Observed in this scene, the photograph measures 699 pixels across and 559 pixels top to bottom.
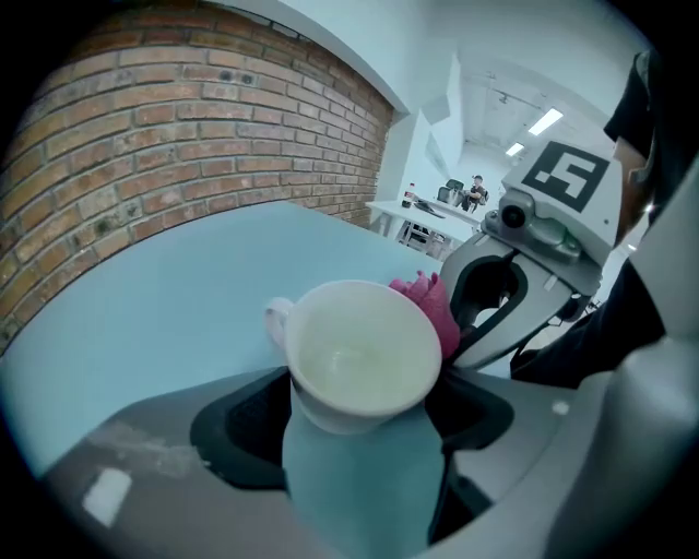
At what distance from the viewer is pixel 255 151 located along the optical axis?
1.358 ft

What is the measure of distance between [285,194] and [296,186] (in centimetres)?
6.6

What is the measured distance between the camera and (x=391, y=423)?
118mm

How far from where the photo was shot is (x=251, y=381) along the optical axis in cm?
7.3

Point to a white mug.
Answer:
(362, 354)

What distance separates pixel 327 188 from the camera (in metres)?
0.78

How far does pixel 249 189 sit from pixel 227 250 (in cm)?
34.7

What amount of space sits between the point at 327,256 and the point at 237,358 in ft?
0.76

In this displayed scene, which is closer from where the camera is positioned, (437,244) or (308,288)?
(308,288)

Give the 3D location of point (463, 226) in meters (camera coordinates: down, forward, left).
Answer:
(-0.374, 0.938, -0.733)

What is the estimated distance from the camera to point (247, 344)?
0.15m

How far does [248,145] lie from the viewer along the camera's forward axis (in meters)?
0.39

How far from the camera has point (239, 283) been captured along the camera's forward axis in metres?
0.22

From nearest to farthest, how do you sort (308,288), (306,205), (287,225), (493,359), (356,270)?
1. (493,359)
2. (308,288)
3. (356,270)
4. (287,225)
5. (306,205)

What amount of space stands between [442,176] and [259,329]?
10.350 ft

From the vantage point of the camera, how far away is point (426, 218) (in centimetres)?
82.5

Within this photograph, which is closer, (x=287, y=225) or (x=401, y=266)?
(x=401, y=266)

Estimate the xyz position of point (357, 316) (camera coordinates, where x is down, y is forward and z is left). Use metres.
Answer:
(0.021, 0.104, -0.003)
